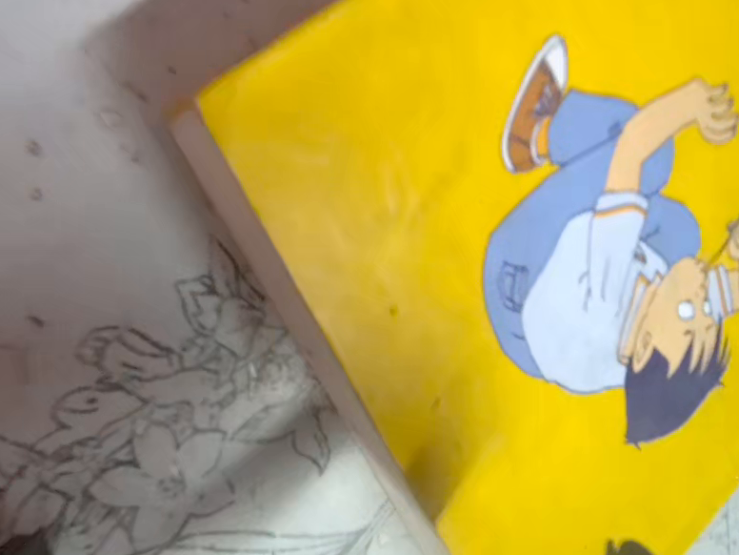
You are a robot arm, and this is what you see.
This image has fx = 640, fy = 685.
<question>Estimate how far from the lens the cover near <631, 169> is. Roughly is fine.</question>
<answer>The camera is 13 cm from the cover near <631, 169>.</answer>
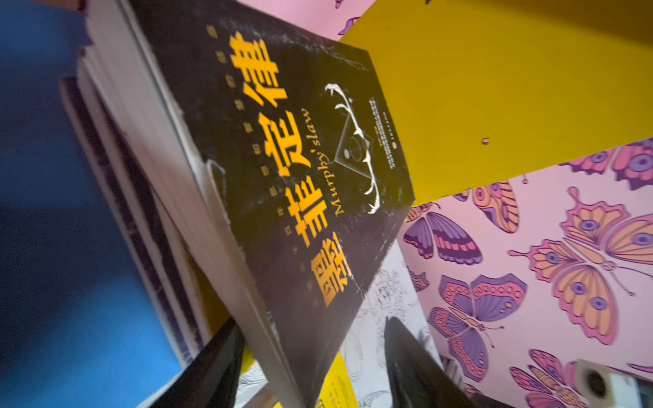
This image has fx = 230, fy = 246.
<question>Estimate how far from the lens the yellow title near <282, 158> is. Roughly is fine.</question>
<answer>The camera is 10 cm from the yellow title near <282, 158>.</answer>
